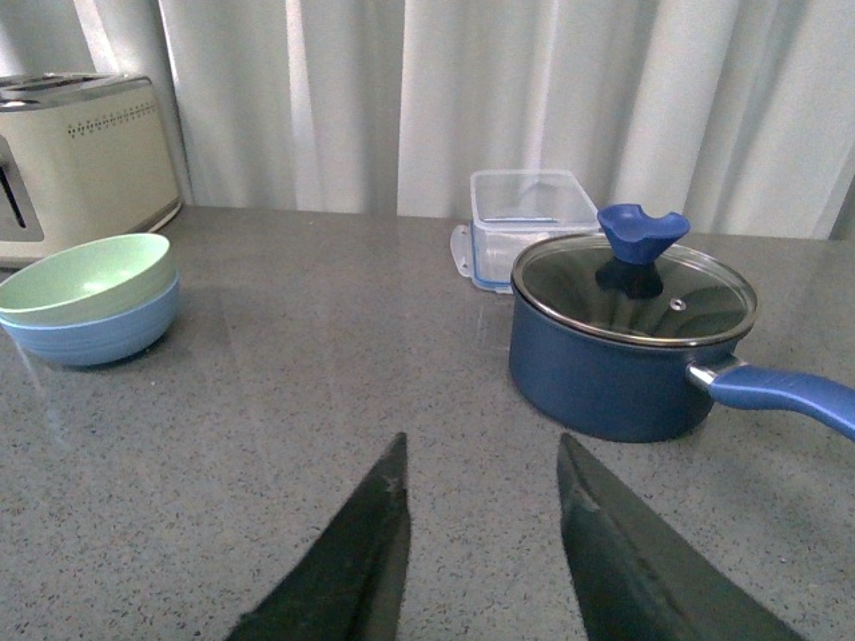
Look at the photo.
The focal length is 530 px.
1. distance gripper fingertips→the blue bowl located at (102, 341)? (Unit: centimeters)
Approximately 39.8 cm.
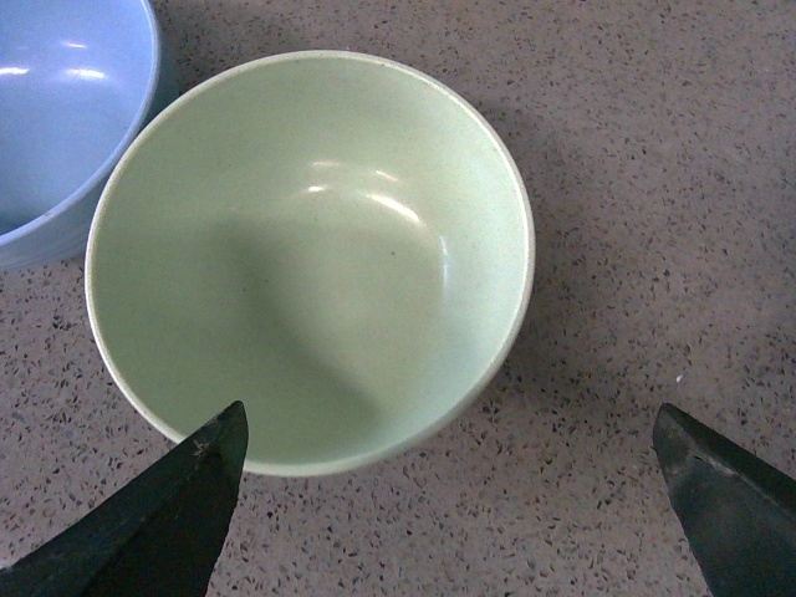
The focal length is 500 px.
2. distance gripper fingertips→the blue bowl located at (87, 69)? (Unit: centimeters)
Approximately 23.6 cm.
